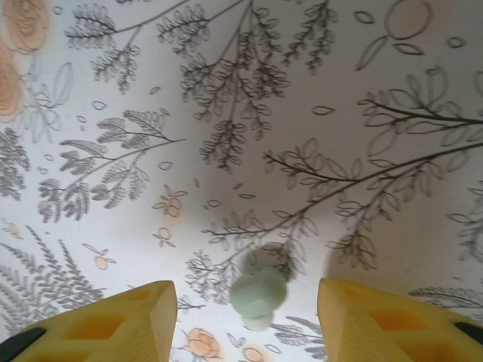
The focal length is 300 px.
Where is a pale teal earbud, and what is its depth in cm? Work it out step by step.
Position in the image: (259, 292)
Endpoints: (240, 276), (274, 310)
Apparent size = √((274 - 240)² + (310 - 276)²) = 48 px
Actual size ≈ 1.7 cm
Distance from the camera = focal length · actual size / apparent size = 300 · 1.7 / 48 = 10.6 cm
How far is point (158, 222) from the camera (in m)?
0.123
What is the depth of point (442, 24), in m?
0.065
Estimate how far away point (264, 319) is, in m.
0.111
